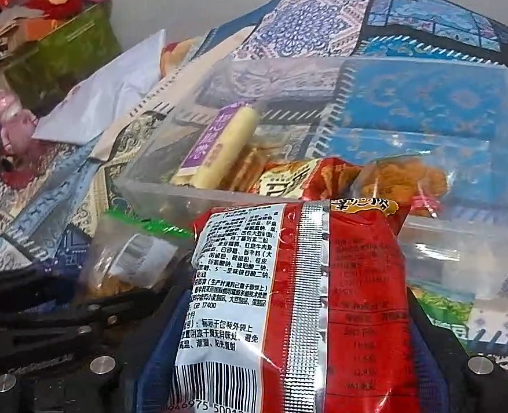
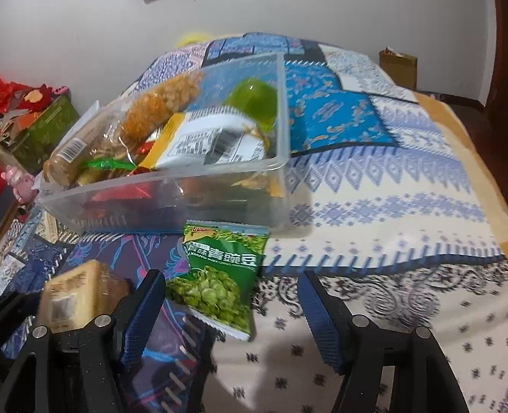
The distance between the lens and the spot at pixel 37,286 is 7.1 inches.
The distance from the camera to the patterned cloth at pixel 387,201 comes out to 6.0 inches.
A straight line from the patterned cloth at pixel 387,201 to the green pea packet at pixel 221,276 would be 5.0 inches long.
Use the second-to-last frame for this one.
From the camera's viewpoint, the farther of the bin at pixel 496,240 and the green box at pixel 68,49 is the green box.
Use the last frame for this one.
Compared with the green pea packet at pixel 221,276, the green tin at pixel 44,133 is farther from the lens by 33.4 inches.
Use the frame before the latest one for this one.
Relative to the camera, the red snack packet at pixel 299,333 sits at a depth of 3.4 inches.
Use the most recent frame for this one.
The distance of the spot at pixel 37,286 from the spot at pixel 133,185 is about 8.9 inches.
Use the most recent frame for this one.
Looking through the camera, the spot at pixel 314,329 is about 3.3 inches away.
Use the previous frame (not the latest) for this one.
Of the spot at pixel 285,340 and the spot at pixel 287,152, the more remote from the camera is the spot at pixel 287,152.
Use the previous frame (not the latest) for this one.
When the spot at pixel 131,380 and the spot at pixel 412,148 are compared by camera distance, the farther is the spot at pixel 412,148.
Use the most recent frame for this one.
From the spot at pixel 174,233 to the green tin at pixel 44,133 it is 60.8 inches.
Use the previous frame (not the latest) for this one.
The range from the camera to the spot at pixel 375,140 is 11.5 inches.
